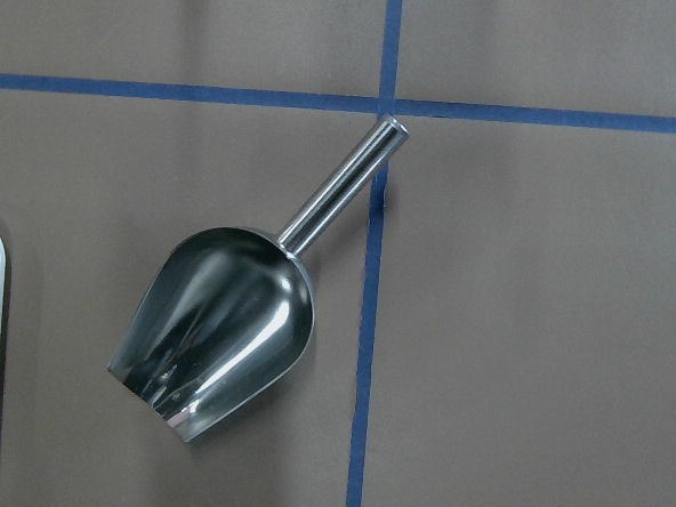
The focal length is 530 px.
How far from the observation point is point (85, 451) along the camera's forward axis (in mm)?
354

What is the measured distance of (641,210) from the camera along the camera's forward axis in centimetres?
33.8

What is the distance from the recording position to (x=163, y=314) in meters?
0.319

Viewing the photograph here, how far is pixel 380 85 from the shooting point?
0.339m

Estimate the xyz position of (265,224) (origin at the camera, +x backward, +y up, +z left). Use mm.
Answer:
(-345, 19, 47)

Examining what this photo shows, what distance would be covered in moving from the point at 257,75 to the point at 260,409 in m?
0.219

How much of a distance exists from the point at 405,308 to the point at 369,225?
0.059 m

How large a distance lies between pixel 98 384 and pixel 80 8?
0.816 ft

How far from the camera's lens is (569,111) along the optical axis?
0.337 meters

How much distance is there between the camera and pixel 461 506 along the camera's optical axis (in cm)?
34.9

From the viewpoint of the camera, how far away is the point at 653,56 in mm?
334

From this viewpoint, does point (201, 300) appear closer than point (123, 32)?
Yes

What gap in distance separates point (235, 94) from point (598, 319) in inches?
10.86

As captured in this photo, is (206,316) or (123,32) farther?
(123,32)

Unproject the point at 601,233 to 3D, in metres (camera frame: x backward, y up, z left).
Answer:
(-0.340, 0.013, -0.168)

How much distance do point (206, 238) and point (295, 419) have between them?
5.37 inches

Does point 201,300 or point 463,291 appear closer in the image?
point 201,300

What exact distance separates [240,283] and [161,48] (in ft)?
0.537

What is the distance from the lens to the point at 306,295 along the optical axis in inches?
12.19

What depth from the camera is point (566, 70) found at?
1.102ft

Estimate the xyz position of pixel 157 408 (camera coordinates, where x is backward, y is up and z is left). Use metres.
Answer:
(-0.337, -0.099, 0.116)
